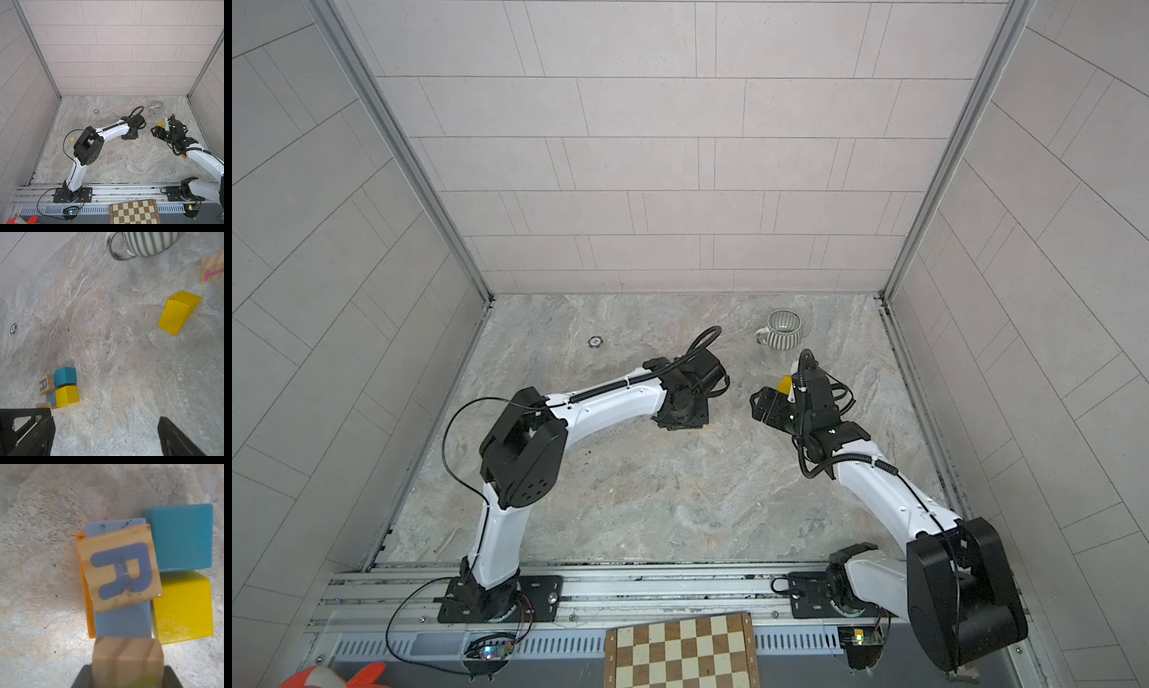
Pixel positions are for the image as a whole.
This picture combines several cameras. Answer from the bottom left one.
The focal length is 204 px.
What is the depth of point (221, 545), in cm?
13.1
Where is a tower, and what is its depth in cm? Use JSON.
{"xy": [122, 622], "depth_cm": 10.2}
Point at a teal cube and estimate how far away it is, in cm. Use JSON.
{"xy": [182, 537], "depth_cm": 9.7}
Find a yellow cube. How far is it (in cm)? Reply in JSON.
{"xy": [184, 607], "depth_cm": 10.3}
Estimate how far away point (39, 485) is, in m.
0.117
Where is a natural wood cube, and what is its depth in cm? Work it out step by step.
Pixel: (127, 682)
Edge pixels: (92, 678), (162, 681)
Size in pixels = √((162 − 92)² + (681 − 678)²) = 70 px
Actual size ≈ 2.8 cm
Distance from the camera = focal length × actual size / size in pixels = 204 × 2.8 / 70 = 8.2 cm
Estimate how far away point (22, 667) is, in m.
0.136
